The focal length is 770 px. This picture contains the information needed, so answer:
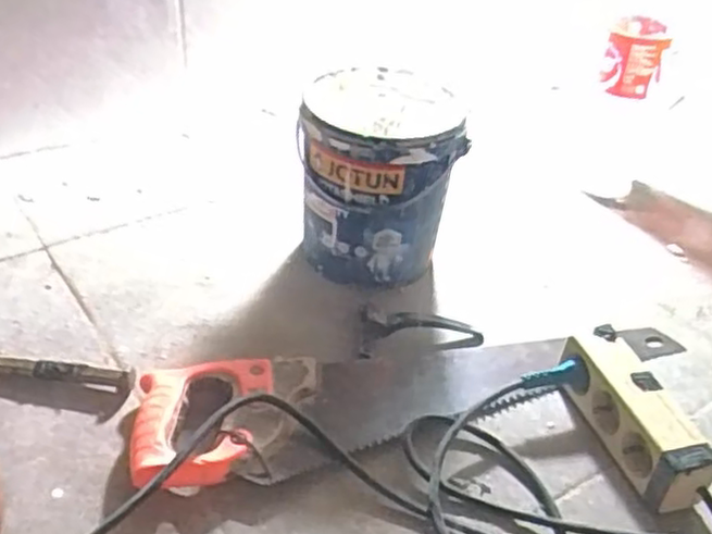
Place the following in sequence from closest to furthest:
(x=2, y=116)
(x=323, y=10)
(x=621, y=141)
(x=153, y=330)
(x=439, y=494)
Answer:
(x=439, y=494)
(x=153, y=330)
(x=2, y=116)
(x=323, y=10)
(x=621, y=141)

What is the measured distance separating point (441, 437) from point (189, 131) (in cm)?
59.4

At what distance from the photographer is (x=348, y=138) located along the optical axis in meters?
0.682

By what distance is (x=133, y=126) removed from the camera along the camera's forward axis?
0.985 m

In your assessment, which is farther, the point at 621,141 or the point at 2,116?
the point at 621,141

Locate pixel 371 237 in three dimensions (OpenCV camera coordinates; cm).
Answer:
(1.4, -2.8, 73.7)

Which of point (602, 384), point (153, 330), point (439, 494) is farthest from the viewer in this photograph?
point (153, 330)

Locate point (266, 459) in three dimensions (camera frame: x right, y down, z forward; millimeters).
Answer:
(-68, 147, 582)

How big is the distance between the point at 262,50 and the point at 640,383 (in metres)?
0.647

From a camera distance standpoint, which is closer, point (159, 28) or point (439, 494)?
point (439, 494)

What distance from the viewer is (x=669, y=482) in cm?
56.3

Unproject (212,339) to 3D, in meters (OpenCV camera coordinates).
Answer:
(-0.132, 0.067, 0.705)

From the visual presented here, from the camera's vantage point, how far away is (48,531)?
1.753 ft

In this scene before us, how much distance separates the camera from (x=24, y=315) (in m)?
0.707

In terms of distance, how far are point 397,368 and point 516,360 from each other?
0.116 metres

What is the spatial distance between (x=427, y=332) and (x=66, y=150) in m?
0.522

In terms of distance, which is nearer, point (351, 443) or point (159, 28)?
point (351, 443)

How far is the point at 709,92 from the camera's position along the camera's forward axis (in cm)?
120.3

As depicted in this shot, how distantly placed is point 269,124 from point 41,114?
304mm

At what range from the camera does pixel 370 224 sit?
0.729 m

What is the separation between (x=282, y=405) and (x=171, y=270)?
0.249 m

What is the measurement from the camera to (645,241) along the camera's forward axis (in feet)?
2.972

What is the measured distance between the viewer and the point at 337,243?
2.477 ft
